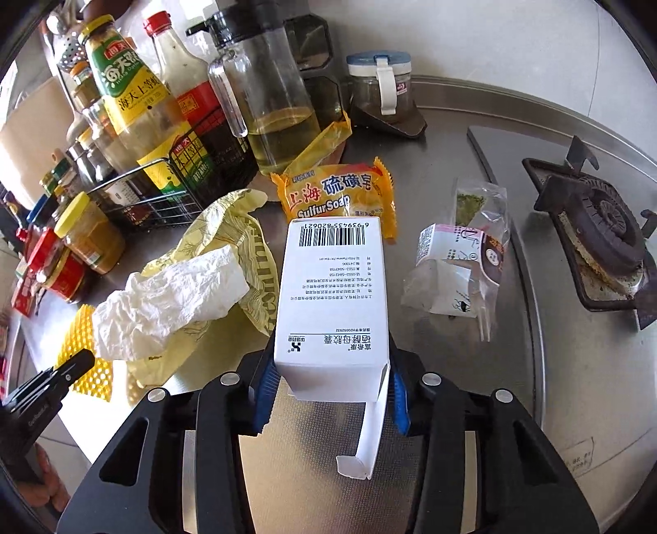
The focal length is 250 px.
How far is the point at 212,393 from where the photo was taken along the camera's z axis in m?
0.068

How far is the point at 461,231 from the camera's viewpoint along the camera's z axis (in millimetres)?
139

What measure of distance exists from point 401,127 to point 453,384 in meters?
0.309

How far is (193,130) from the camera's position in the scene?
7.76 inches

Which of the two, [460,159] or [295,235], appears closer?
[295,235]

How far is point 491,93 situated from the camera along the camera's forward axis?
27.0cm

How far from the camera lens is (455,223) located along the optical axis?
0.523 feet

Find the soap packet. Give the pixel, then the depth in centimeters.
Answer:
(337,192), 18.5 centimeters

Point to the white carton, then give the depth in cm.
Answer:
[332,296], 10.1 cm

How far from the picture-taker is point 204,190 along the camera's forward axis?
8.95 inches

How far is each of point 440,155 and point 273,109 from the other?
0.191 meters

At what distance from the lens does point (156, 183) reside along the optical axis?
0.685 feet

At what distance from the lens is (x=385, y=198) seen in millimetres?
193

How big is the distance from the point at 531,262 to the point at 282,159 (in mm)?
249

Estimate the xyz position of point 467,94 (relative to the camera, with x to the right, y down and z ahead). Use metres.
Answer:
(0.226, -0.284, 0.288)

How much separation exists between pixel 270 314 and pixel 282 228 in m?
0.092

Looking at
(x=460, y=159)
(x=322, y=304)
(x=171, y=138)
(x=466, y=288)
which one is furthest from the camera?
(x=460, y=159)

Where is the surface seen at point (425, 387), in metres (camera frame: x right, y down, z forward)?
(0.032, 0.038, 0.072)

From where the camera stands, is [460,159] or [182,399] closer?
[182,399]
